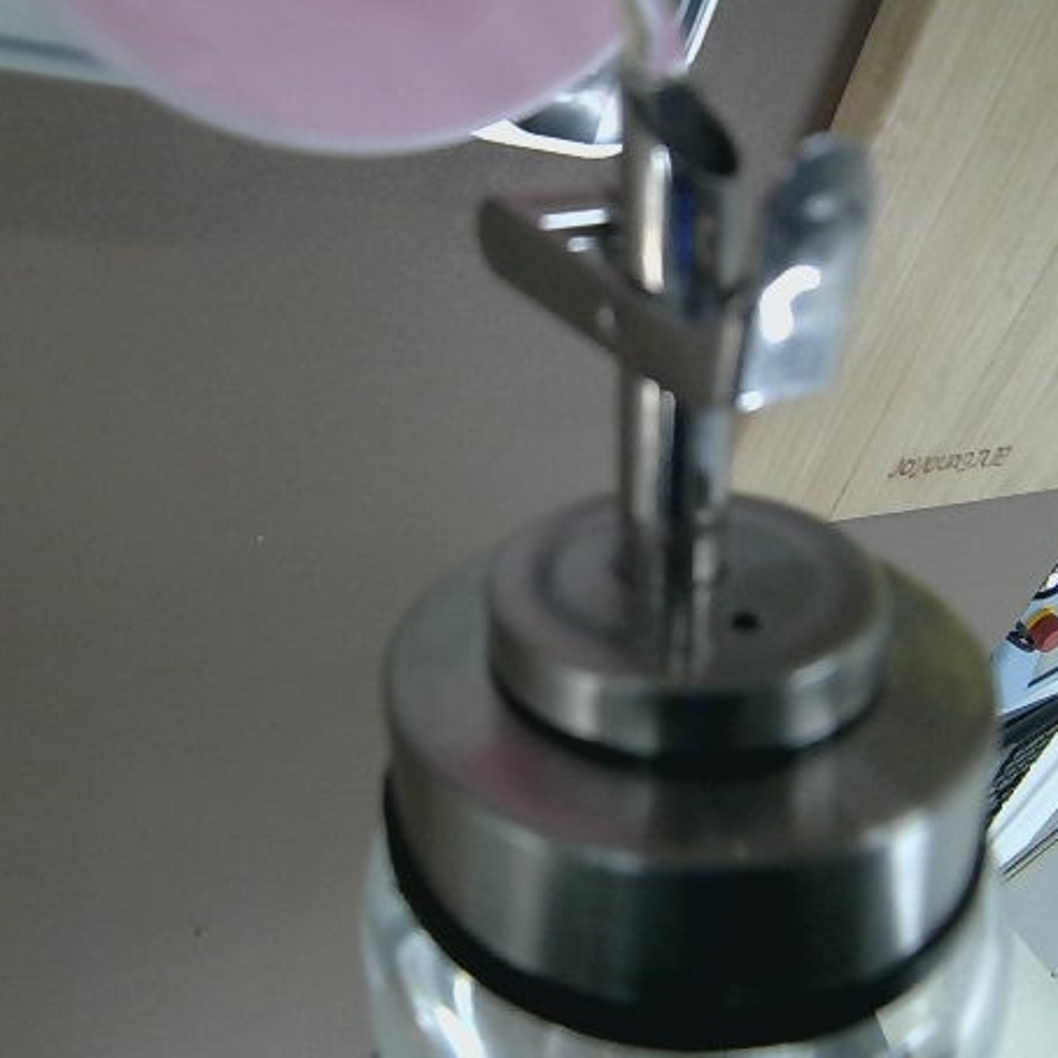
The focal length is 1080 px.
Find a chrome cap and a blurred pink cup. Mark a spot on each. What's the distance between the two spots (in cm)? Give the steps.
Chrome cap: pixel (686, 767), depth ≈ 11.6 cm
Blurred pink cup: pixel (355, 33), depth ≈ 11.5 cm
Gap across the image ≈ 8.6 cm
Depth gap = 11.6 - 11.5 = 0.1 cm
Distance = sqrt(gap across the image^2 + depth gap^2) = sqrt(8.6^2 + 0.1^2) = 8.6 cm
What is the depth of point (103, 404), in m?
0.24
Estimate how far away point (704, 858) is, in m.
0.11
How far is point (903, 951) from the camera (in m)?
0.12
